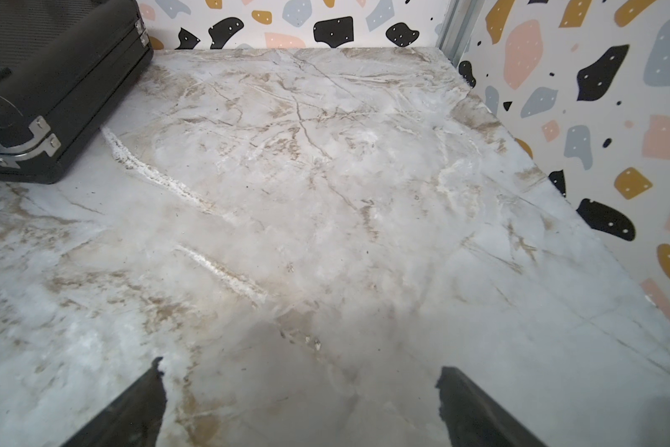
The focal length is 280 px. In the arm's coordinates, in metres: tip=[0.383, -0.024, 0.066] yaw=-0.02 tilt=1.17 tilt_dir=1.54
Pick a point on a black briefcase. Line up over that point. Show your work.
Black briefcase: at (15, 69)
Going straight down, the gripper lands at: (301, 411)
Offset right in the picture ~ -0.193 m
Offset up in the picture ~ 0.166 m
Picture right, in the arm's axes = (cos(yaw), sin(yaw)) = (cos(-0.02), sin(-0.02)) = (1.000, -0.020)
Picture up, in the arm's axes = (-sin(yaw), cos(yaw)) = (0.020, 1.000)
Move = offset right * picture right + offset up * picture up = -0.193 * (1.000, -0.020) + 0.166 * (0.020, 1.000) = (-0.190, 0.170) m
New position = tip + move = (0.383, -0.024) + (-0.190, 0.170) = (0.193, 0.146) m
Length of the move = sqrt((-0.190)**2 + 0.170**2) = 0.255 m
Already lined up (within 0.02 m)? 0.255 >= 0.02, so no
